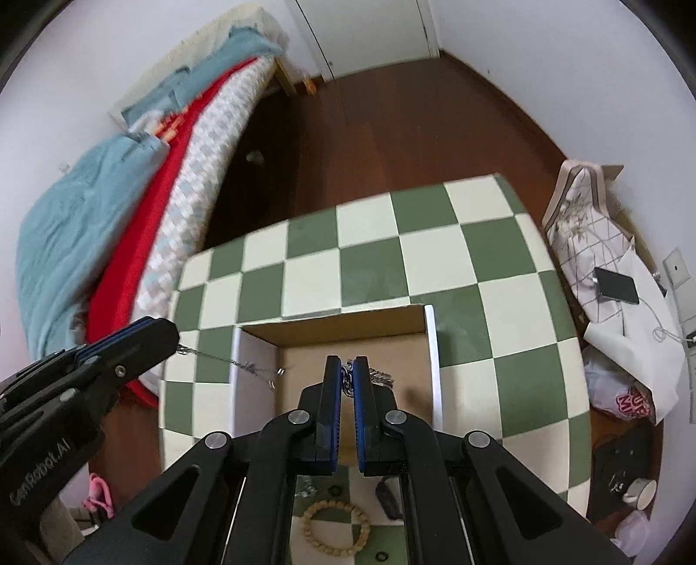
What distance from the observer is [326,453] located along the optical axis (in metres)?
0.07

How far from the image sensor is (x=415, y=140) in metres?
1.02

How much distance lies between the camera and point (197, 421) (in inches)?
11.89

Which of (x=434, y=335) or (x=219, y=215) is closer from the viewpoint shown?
(x=434, y=335)

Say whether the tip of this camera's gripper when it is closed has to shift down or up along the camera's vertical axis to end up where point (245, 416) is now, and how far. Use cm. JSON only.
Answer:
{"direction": "down", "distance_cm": 8.0}

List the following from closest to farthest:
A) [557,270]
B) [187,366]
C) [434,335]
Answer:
[434,335], [187,366], [557,270]

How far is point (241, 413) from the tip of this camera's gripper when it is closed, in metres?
0.16

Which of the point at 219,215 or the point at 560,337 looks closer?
the point at 560,337

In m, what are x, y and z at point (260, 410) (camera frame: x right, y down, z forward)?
(-0.089, 0.119, 0.251)

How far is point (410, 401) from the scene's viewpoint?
24.0cm

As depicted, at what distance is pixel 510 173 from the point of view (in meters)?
0.81

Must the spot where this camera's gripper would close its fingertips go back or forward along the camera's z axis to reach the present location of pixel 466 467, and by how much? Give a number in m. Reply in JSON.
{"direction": "back", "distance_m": 0.068}

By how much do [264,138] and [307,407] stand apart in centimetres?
176.2

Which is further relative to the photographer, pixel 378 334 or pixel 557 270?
pixel 557 270

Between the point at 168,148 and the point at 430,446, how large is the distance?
105.1 centimetres

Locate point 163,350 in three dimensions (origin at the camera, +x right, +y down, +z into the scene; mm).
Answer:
(-87, 26, 104)

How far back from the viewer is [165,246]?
481 mm

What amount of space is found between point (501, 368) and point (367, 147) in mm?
1139

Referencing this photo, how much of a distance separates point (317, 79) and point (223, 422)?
2.25 meters

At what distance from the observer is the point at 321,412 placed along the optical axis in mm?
84

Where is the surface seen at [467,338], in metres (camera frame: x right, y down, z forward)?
(0.121, 0.042, 0.246)

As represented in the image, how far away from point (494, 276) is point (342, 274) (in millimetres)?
176

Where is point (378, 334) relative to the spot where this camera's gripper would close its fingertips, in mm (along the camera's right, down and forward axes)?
(30, 1, 131)

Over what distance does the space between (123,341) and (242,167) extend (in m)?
1.57

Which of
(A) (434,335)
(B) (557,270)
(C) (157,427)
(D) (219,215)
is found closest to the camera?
(A) (434,335)

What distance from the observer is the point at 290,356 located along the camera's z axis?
29.6 centimetres

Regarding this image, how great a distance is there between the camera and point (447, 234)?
0.30 meters
